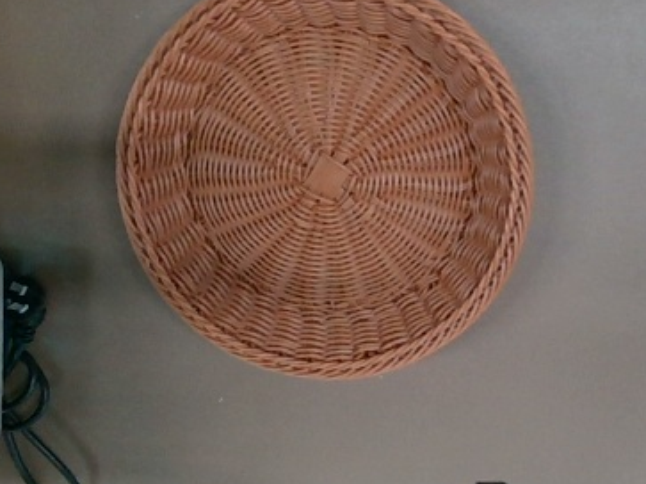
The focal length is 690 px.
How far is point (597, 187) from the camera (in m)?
0.531
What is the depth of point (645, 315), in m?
0.559
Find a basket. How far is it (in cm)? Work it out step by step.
Pixel: (324, 150)
Endpoints: (118, 172), (531, 172)
Size in the image = 531 - 118 = 413 px
Actual size ≈ 28.9 cm
Distance = focal length * actual size / size in the image = 690 * 28.9 / 413 = 48.3 cm
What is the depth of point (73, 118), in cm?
53.4
